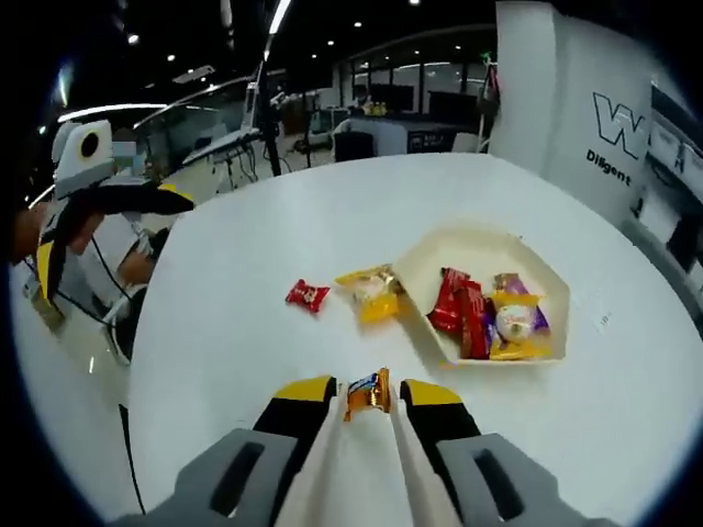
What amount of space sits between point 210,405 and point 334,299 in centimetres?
17.3

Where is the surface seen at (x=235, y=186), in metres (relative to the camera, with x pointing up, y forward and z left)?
(1.266, 2.776, 1.848)

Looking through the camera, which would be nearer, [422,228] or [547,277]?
[547,277]

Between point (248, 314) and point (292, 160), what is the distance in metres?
3.87

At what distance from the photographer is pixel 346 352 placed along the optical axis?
0.663 feet

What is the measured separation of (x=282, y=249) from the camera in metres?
0.32

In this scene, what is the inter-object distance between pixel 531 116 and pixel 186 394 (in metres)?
2.73

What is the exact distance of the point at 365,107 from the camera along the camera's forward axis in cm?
220.2

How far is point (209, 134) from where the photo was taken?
2.68 metres

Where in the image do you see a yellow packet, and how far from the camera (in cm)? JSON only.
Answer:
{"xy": [371, 290], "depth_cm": 22.9}

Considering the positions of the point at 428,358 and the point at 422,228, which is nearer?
the point at 428,358

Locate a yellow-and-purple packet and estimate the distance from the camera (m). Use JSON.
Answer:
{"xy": [511, 324], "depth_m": 0.163}

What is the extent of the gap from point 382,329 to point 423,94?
14.773ft

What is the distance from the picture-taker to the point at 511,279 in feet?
0.77

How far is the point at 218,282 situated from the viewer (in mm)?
271

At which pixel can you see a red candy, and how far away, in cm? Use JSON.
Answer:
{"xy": [307, 294], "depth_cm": 23.7}

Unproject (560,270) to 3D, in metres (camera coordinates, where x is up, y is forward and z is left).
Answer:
(0.006, 0.276, -0.315)

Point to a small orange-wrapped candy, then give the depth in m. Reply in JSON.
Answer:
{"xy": [368, 392], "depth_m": 0.130}

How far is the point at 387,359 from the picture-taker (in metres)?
0.20

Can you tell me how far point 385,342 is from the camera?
0.21m

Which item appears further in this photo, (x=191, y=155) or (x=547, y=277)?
(x=191, y=155)
